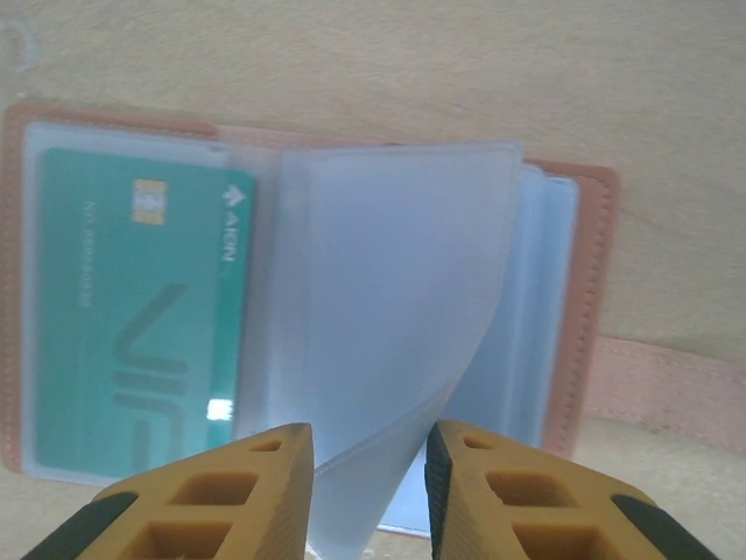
Suppose a robot drags the teal credit card at (134, 327) a little to the right. Relative to the image, is that away from the centre or toward the centre?

toward the centre

Would the teal credit card at (134, 327) get closer to the centre if the camera's view shifted left?

yes

